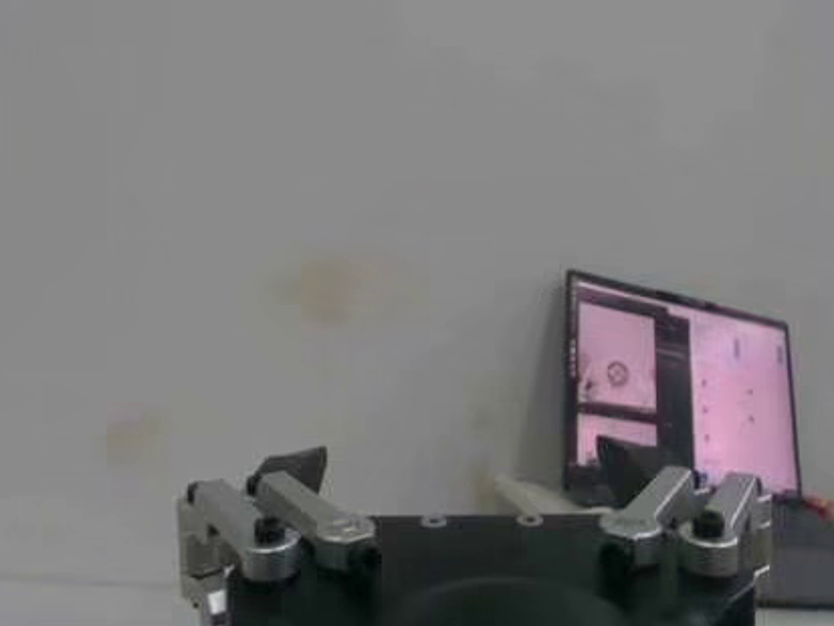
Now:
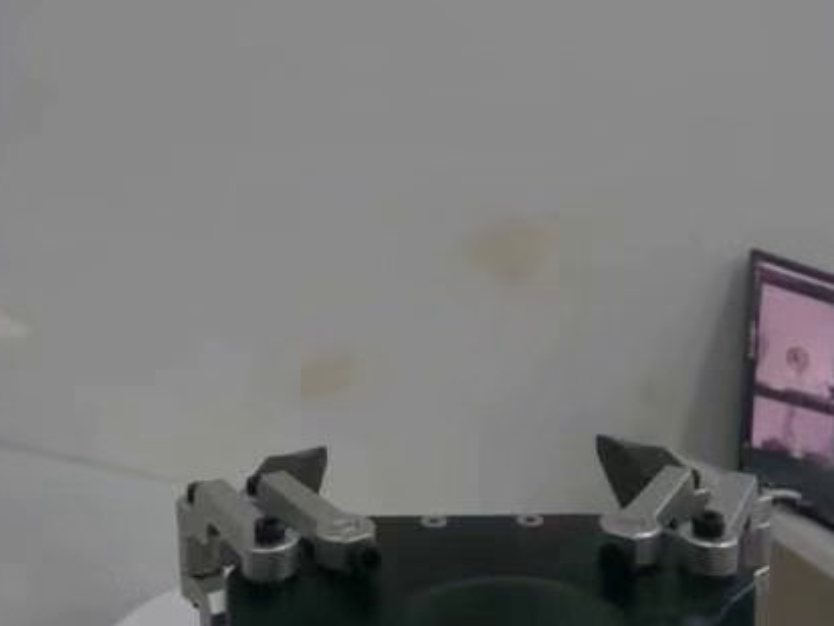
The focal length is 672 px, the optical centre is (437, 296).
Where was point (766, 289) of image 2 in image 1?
[584, 308]
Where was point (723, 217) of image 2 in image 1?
[538, 240]
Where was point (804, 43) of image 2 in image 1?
[600, 70]
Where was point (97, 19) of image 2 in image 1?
out of view
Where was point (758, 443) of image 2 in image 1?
[583, 460]
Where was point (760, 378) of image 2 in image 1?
[582, 396]
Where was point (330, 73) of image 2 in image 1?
[111, 118]
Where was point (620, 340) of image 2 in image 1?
[447, 371]
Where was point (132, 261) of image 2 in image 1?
out of view
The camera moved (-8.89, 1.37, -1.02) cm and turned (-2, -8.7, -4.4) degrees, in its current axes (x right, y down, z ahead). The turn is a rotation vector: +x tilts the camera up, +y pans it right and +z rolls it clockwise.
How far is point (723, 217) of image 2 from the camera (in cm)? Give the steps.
Same point in image 1: (538, 240)
Lens distortion: small
With the camera's turn undone = (538, 240) rotated by (2, 8.7, 4.4) degrees = (651, 226)
Shift in x = 651 - 723 = -72 px
Pixels from centre = 651 - 437 = 214 px
Depth = (focal length · move right - pixels from centre · move ahead) / shift = (672 · (-8.89) - 214 · (-1.02)) / (-72) = (-5974.08 - (-218.28)) / (-72) = -5755.8 / (-72) = 79.9 cm
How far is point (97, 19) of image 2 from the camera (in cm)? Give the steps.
Same point in image 1: out of view, so can't triangulate
Depth by eye ≈ 63.7 cm
